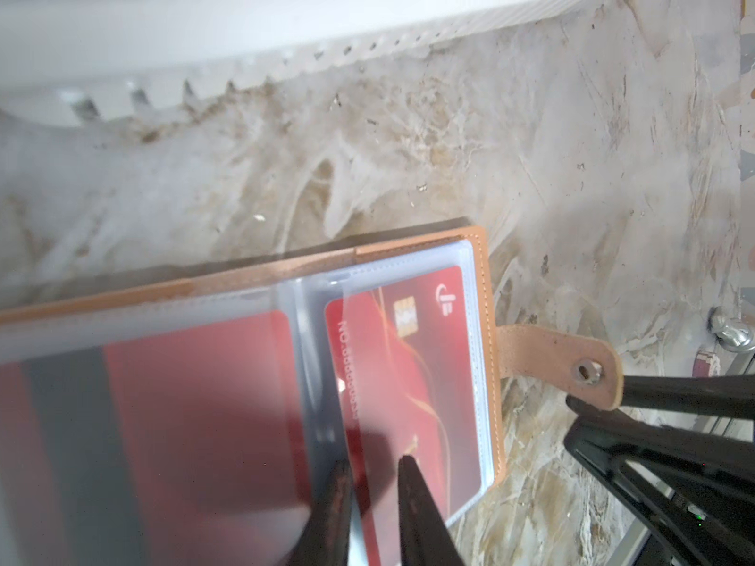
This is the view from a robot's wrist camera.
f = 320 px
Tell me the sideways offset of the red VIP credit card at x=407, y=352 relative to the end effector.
Right: 10 millimeters
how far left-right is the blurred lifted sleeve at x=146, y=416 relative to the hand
Left: 49 millimeters
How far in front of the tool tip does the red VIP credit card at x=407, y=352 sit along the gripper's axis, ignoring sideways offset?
About 20 millimeters
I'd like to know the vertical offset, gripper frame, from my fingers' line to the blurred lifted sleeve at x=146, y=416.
Up: 36 millimeters
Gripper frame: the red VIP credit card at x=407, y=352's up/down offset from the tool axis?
Up: 27 millimeters
